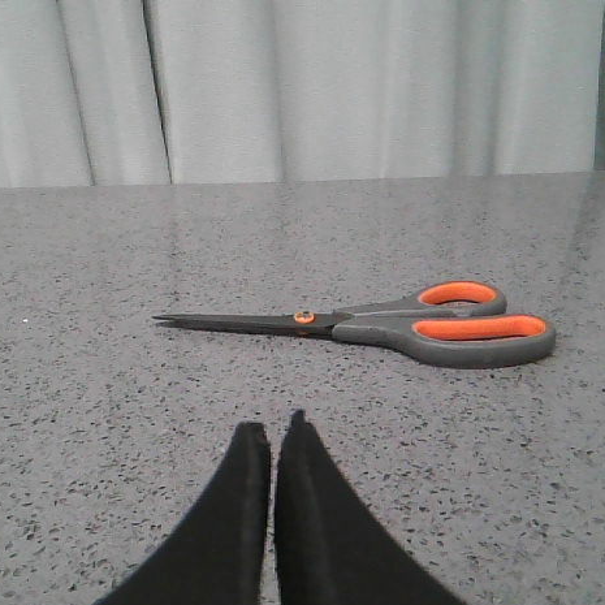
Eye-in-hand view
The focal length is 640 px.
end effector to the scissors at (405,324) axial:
0.19 m
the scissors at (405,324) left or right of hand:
Right
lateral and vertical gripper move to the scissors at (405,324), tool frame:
0.07 m to the right, then 0.06 m down
